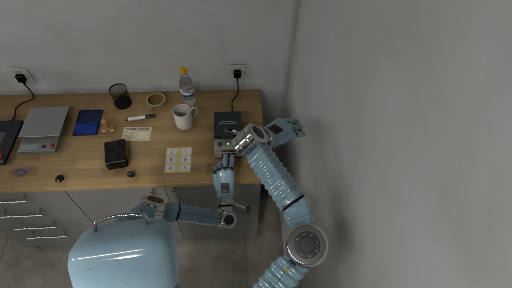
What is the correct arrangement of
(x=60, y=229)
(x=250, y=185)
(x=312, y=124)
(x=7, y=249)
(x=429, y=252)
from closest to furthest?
(x=429, y=252) → (x=312, y=124) → (x=250, y=185) → (x=60, y=229) → (x=7, y=249)

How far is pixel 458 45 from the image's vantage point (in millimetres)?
421

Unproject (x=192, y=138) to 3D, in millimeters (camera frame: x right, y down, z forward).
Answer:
(-290, -25, 1582)

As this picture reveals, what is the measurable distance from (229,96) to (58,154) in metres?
0.815

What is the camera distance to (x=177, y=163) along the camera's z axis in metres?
1.501

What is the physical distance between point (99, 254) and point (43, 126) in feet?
3.902

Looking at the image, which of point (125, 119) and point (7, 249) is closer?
point (125, 119)

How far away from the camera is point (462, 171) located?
42.1 cm

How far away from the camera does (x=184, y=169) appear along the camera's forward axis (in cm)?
148.4

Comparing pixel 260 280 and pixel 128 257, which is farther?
pixel 260 280

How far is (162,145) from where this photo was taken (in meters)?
1.555

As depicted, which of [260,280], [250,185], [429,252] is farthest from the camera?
[250,185]

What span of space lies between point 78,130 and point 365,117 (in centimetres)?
133.8

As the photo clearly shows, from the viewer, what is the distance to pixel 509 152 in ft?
1.140

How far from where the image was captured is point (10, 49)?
149.7 cm

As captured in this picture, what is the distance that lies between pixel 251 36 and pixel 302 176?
647 millimetres

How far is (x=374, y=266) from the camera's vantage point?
2.324 ft

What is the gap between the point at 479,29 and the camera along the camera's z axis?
0.384 meters

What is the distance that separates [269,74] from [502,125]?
139.8 cm

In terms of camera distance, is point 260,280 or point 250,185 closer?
point 260,280

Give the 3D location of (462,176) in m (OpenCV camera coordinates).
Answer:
(0.251, 0.040, 0.421)

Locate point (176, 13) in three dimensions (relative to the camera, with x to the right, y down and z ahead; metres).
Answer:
(-0.322, -0.528, 1.403)

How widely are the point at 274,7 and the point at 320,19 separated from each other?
38.7 centimetres
